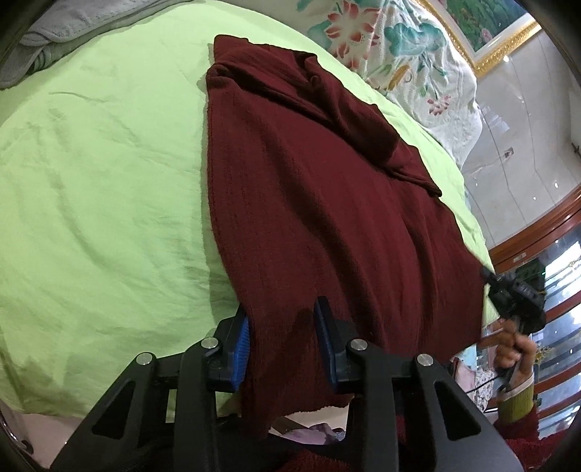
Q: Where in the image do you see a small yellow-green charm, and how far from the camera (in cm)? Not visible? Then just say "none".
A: none
Q: Compared with pixel (149,90), is the bed seen at (101,174) closer to the camera? Return a boolean. Not visible? Then just say "none".
A: True.
